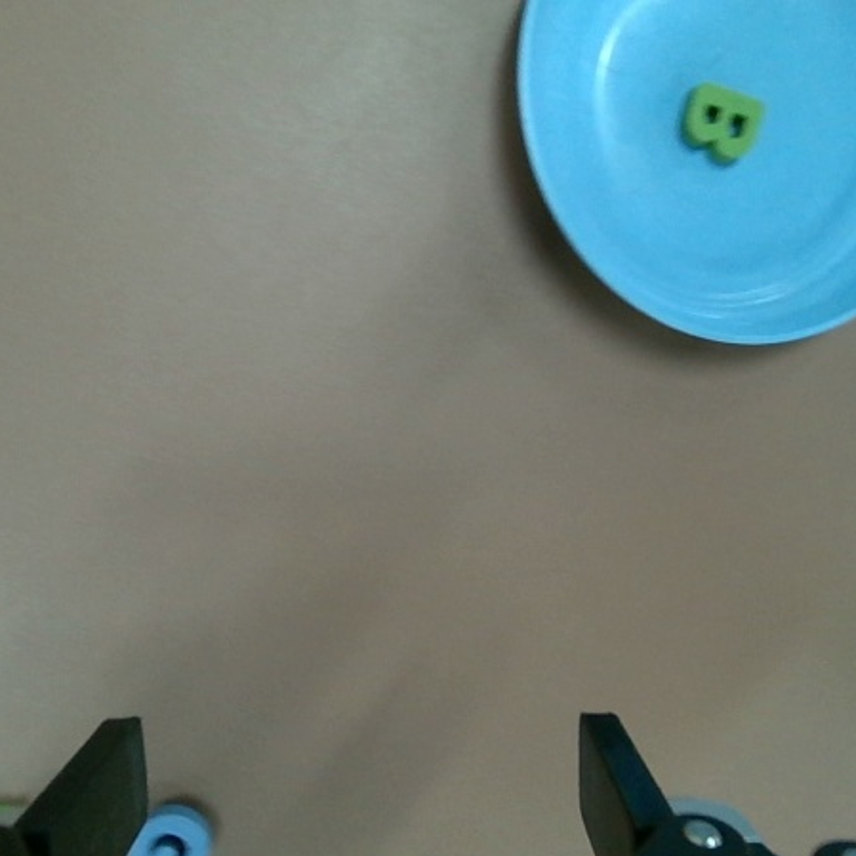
gripper move toward the blue plate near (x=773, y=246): 16.6 cm to the right, 13.2 cm up, 16.1 cm forward
